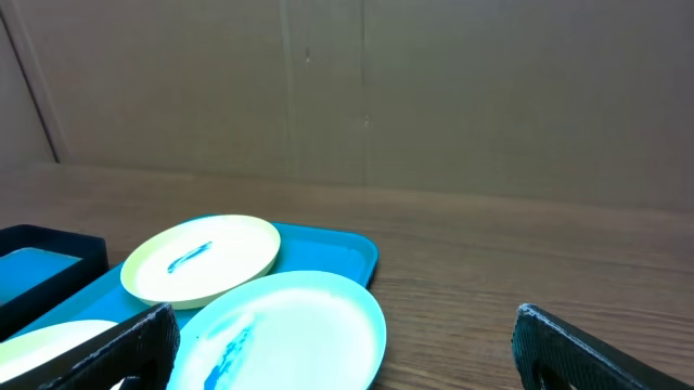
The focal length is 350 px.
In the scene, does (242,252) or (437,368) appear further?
(242,252)

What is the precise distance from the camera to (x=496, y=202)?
1.837 feet

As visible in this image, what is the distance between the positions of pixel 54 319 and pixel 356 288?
1.010 feet

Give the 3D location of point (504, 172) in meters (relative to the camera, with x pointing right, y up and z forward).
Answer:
(0.258, 0.034, 0.562)

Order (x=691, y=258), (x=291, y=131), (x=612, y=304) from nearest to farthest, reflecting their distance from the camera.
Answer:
(x=612, y=304) → (x=691, y=258) → (x=291, y=131)

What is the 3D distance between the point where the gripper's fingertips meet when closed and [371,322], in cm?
23.1

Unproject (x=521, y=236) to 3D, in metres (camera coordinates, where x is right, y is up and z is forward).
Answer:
(0.234, -0.057, 0.463)

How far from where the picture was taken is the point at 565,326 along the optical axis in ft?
0.252

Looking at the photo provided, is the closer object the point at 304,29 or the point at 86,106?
the point at 304,29

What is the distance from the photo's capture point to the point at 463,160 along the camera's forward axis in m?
0.575

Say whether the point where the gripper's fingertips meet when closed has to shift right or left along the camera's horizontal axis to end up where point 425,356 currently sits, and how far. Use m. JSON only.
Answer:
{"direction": "right", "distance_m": 0.070}

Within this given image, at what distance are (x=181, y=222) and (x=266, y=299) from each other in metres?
0.270

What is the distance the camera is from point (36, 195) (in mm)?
690

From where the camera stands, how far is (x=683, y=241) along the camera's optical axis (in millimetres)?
436

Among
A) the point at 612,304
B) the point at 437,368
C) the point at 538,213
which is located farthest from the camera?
the point at 538,213

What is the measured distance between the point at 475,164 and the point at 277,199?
0.338 metres

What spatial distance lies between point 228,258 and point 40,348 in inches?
7.52

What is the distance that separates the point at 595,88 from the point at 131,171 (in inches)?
35.07

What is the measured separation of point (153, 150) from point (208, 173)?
0.152 meters

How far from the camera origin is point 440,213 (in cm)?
53.2

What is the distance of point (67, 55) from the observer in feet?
2.484

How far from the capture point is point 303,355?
0.980 feet

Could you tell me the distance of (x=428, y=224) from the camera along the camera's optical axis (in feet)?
1.661

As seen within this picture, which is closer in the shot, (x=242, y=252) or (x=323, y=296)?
(x=323, y=296)

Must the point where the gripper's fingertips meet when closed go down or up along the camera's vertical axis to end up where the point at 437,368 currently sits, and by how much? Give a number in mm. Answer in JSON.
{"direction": "down", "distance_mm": 109}

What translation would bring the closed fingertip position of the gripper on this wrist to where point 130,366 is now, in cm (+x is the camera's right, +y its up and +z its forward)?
(-4.6, -0.2, -2.0)

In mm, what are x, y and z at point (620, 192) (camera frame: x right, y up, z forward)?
(413, 2, 519)
